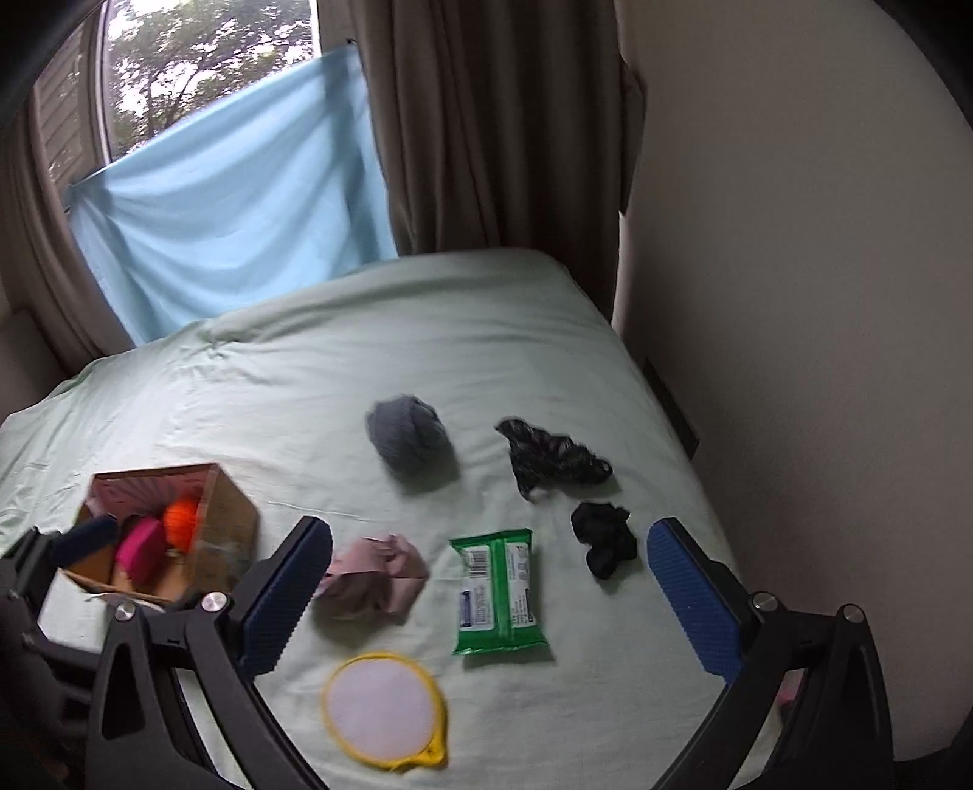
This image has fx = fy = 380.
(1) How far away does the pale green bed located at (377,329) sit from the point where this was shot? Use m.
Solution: 0.626
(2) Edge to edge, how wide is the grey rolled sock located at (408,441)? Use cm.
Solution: 7.6
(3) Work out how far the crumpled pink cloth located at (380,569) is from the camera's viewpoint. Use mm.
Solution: 306
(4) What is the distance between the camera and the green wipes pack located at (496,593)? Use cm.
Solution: 28.5
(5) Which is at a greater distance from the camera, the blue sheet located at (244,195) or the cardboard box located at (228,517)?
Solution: blue sheet
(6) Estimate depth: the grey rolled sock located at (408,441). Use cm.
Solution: 38.0
